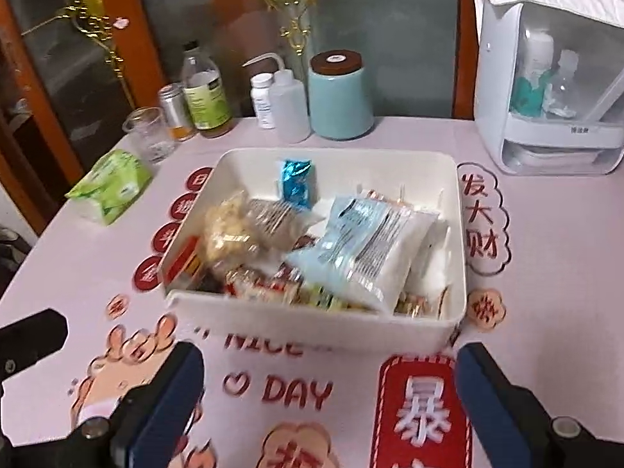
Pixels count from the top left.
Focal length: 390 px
Query: Because of the green tissue pack, which side of the frame is the safe lane, left or right?
Options: right | left
Result: right
Query: To check whether a tray fits between them, you run a ruler from the green tissue pack toward the small blue packet seen at (x=297, y=174). Which way in the picture does it point, left or right?
Options: left | right
Result: right
